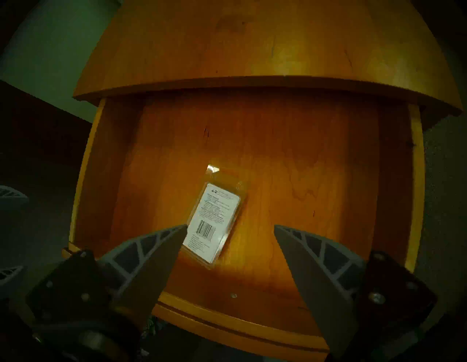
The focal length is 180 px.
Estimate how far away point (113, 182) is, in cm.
30.7
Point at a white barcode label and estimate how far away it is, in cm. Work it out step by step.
Position in the image: (206, 235)
Edge pixels: (197, 255), (225, 190)
Apparent size = √((225 − 197)² + (255 − 190)²) = 71 px
Actual size ≈ 9.8 cm
Depth = focal length × actual size / apparent size = 180 × 9.8 / 71 = 24.8 cm
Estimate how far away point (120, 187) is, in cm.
31.9
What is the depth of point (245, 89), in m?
0.282
